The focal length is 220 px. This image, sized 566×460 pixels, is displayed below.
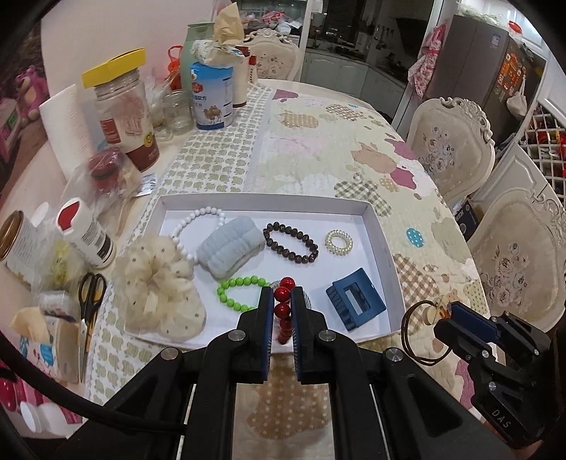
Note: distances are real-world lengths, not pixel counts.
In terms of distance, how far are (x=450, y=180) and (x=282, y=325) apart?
89.9 centimetres

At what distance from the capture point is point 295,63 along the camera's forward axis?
111.6 cm

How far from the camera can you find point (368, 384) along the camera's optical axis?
51mm

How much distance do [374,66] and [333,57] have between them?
60.2 cm

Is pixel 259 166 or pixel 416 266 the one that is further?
pixel 259 166

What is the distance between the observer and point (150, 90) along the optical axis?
1.267 ft

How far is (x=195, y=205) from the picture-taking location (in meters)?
0.317

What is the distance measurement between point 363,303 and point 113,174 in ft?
1.421

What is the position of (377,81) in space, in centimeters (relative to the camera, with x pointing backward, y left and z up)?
(-214.6, -125.4, 208.0)

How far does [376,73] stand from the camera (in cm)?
209.7

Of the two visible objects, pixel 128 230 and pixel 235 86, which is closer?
pixel 128 230

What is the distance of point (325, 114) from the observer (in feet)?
1.927

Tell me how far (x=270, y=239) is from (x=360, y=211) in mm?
165

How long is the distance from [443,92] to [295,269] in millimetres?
2054

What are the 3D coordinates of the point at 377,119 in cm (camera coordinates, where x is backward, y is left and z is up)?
(-64.5, -34.0, 42.4)

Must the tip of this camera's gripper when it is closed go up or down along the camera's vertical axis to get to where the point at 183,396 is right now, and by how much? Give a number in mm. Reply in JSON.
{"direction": "down", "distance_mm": 20}

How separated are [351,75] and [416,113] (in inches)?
98.02

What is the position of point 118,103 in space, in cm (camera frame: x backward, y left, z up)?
(-24.2, 28.6, 23.4)

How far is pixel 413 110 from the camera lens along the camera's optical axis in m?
1.549

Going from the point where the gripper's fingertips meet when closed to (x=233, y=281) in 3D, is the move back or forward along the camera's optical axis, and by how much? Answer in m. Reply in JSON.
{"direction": "forward", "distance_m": 0.128}

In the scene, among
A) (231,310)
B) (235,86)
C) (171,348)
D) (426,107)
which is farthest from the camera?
(426,107)

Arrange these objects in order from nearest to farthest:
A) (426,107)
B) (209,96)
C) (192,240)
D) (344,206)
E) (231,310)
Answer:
(231,310) → (192,240) → (344,206) → (209,96) → (426,107)

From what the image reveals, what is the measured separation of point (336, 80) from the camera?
2.528m

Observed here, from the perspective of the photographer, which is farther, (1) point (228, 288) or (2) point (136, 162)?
(2) point (136, 162)

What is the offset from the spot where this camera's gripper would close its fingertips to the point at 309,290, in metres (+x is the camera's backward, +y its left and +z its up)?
(-0.141, -0.034, -0.032)

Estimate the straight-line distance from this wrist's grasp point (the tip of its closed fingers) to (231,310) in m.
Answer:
0.140

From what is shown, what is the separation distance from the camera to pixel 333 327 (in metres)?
0.247
